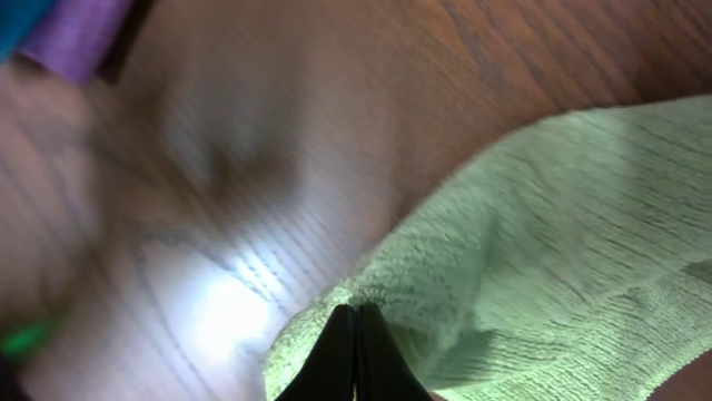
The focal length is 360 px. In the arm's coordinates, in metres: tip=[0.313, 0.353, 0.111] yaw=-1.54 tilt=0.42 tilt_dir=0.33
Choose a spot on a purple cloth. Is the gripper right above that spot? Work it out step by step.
Purple cloth: pixel (70, 40)
Where the gripper would land: (380, 251)
Error right in the picture ~ -0.175 m
Error up in the picture ~ 0.122 m
Picture right, in the arm's axes = (cos(yaw), sin(yaw)) = (cos(-1.54), sin(-1.54)) = (0.031, -1.000)
Picture up, in the arm's axes = (-sin(yaw), cos(yaw)) = (1.000, 0.031)
Move = error right * picture right + error up * picture up = -0.175 * (0.031, -1.000) + 0.122 * (1.000, 0.031) = (0.117, 0.179) m
Target = tip + move = (0.313, 0.353) + (0.117, 0.179) = (0.430, 0.532) m
Distance to move = sqrt(0.117**2 + 0.179**2) = 0.214 m
Lined up (within 0.02 m)? 0.214 >= 0.02, so no
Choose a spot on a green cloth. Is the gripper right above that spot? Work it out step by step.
Green cloth: pixel (537, 280)
Where the gripper would land: (380, 251)
Error right in the picture ~ 0.086 m
Error up in the picture ~ -0.012 m
Picture right, in the arm's axes = (cos(yaw), sin(yaw)) = (cos(-1.54), sin(-1.54)) = (0.031, -1.000)
Picture up, in the arm's axes = (-sin(yaw), cos(yaw)) = (1.000, 0.031)
Move = error right * picture right + error up * picture up = 0.086 * (0.031, -1.000) + (-0.012) * (1.000, 0.031) = (-0.009, -0.086) m
Target = tip + move = (0.313, 0.353) + (-0.009, -0.086) = (0.304, 0.267) m
Distance to move = sqrt((-0.009)**2 + (-0.086)**2) = 0.086 m
Lined up (within 0.02 m)? 0.086 >= 0.02, so no
